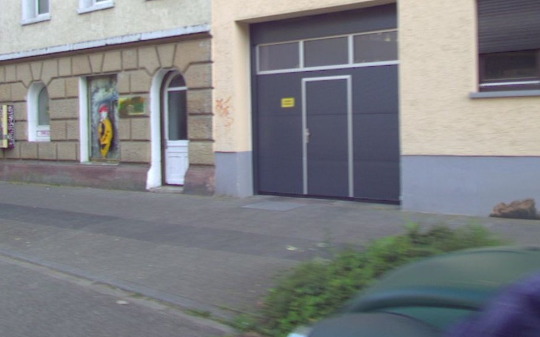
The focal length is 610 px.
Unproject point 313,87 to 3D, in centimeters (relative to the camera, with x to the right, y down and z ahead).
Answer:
(74, -135, 1027)

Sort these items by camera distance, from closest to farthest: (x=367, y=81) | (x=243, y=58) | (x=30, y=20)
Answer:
(x=367, y=81)
(x=243, y=58)
(x=30, y=20)

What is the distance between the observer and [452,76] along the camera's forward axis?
27.3 ft

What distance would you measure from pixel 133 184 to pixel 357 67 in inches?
205

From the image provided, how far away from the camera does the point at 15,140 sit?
14.9 metres

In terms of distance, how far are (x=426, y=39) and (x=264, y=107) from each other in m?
3.42

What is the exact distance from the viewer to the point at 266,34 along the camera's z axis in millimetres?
10703

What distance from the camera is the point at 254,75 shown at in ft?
36.1

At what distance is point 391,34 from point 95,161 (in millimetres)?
7360

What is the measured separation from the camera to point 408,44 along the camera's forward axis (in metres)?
8.65

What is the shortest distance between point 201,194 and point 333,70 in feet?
10.7

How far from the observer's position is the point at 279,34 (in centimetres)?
1052

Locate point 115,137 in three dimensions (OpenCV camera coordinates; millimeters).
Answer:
(-3316, -663, 13073)

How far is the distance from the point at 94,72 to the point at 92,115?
106 cm

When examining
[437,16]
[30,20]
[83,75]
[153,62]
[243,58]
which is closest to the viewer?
[437,16]

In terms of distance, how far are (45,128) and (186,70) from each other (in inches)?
200

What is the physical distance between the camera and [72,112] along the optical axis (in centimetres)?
1348

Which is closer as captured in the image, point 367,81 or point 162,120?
point 367,81

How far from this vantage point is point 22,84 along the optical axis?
1461 cm

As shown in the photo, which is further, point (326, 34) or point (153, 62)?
point (153, 62)

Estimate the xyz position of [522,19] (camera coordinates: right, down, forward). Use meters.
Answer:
(3.31, -1.90, 7.83)

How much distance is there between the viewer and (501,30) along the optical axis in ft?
26.2

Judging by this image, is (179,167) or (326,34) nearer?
(326,34)
